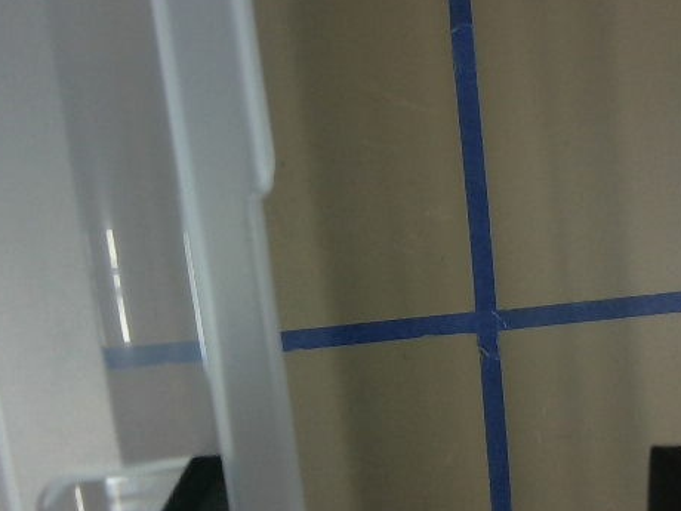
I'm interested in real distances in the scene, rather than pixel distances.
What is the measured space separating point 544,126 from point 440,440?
0.157 metres

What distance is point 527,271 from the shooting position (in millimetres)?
318

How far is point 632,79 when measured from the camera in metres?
0.300

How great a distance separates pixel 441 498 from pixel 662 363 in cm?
12.5

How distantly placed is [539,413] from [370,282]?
104mm

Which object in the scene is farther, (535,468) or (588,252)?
(535,468)

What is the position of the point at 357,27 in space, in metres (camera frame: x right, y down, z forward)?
(0.007, -0.101, 0.301)

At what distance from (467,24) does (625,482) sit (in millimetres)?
232

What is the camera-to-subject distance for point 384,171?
12.28 inches

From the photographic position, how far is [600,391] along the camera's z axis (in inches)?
12.87

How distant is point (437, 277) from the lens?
0.320m

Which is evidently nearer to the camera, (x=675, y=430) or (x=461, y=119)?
(x=461, y=119)

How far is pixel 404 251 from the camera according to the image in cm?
31.8

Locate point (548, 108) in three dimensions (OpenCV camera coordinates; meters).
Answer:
(0.094, -0.066, 0.304)

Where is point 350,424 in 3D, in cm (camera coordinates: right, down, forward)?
(0.5, 8.1, 33.5)

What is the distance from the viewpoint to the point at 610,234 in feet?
1.027

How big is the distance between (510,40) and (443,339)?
0.462ft

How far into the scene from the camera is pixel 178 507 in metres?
0.127

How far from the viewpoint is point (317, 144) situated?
311 millimetres

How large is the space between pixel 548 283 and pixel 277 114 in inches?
5.80

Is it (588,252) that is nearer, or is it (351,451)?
(588,252)
